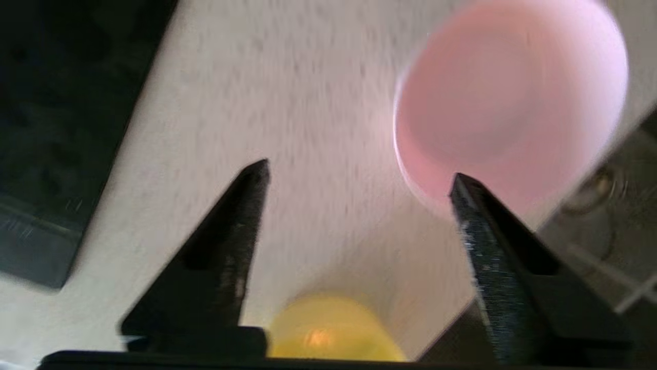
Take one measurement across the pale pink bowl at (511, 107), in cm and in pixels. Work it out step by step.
Physical size ≈ 15.7 cm
Endpoints: (395, 107), (622, 107)
Apparent size = 622 - 395 = 227 px
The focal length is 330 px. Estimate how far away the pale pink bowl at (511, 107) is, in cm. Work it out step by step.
Depth = focal length × physical size / apparent size = 330 × 15.7 / 227 = 22.8 cm
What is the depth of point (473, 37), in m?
0.202
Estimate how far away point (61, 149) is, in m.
0.196
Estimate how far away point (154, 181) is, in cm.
21.3
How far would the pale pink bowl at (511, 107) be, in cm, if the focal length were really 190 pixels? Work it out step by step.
Depth = focal length × physical size / apparent size = 190 × 15.7 / 227 = 13.1 cm
